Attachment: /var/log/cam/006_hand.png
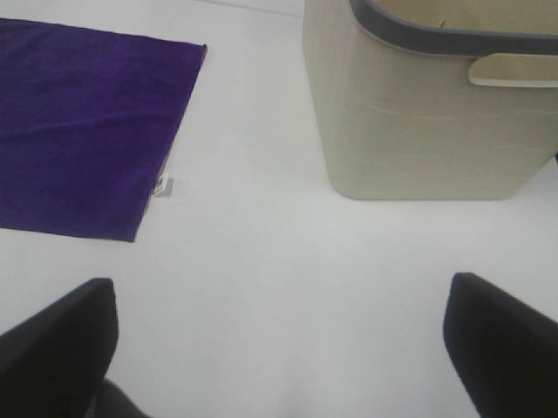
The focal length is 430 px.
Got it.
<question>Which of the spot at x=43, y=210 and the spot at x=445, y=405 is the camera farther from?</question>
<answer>The spot at x=43, y=210</answer>
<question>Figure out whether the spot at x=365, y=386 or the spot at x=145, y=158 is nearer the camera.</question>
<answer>The spot at x=365, y=386</answer>
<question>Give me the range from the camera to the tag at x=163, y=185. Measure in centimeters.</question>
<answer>Approximately 44.0 cm</answer>
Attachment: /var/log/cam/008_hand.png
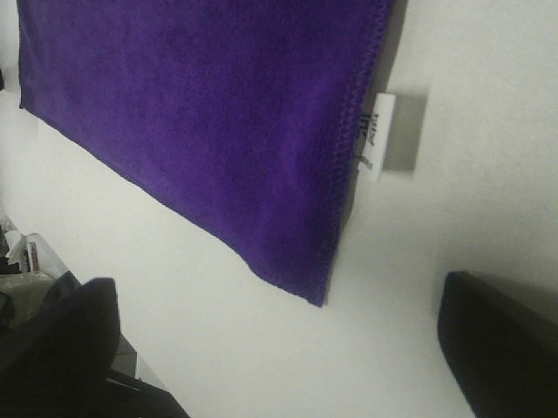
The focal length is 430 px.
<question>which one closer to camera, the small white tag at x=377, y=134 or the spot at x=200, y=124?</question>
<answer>The small white tag at x=377, y=134</answer>
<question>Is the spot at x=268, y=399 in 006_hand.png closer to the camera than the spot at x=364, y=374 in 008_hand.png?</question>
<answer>No</answer>
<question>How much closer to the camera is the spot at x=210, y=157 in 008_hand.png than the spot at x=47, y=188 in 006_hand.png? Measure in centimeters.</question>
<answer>23.0 cm</answer>
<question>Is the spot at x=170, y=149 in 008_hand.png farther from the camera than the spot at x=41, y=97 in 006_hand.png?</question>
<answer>No</answer>
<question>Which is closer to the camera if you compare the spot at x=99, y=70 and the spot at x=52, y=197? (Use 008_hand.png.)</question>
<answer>The spot at x=99, y=70</answer>
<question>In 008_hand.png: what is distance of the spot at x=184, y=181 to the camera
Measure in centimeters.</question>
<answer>Approximately 21.7 cm</answer>
